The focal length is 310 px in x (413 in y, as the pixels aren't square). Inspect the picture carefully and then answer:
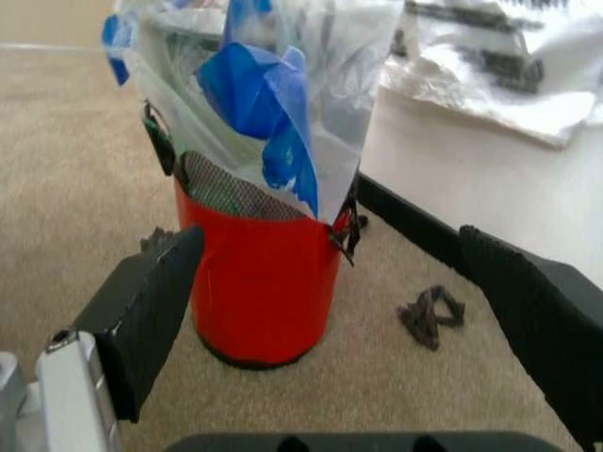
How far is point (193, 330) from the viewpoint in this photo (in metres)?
0.391

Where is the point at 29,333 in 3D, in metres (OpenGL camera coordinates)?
(-0.338, -0.100, -0.382)

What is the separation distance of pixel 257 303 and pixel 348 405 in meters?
0.131

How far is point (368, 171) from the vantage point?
24.96 inches

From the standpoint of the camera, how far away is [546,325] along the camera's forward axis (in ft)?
0.276

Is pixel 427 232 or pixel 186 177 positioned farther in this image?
pixel 427 232

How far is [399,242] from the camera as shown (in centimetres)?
56.9

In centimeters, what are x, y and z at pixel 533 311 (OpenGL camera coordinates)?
(6.9, -1.8, -8.8)

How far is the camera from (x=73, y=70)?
4.619ft

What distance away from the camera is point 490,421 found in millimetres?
325

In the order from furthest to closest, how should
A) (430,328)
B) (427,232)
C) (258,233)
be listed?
(427,232) > (430,328) > (258,233)

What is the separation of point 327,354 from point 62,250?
451mm

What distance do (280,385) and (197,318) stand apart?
4.58 inches

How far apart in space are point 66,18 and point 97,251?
1.909 meters

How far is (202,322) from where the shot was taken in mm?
360

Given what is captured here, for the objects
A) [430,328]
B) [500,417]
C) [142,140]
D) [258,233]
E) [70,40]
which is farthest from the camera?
[70,40]

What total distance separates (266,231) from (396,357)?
0.728 feet

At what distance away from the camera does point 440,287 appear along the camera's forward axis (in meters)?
0.481

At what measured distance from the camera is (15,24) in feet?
5.634

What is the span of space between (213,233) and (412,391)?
0.260 meters

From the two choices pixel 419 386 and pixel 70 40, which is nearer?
pixel 419 386

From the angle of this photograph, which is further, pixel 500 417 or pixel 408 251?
pixel 408 251

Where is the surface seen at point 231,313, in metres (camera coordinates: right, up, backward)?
(-0.071, -0.068, -0.325)
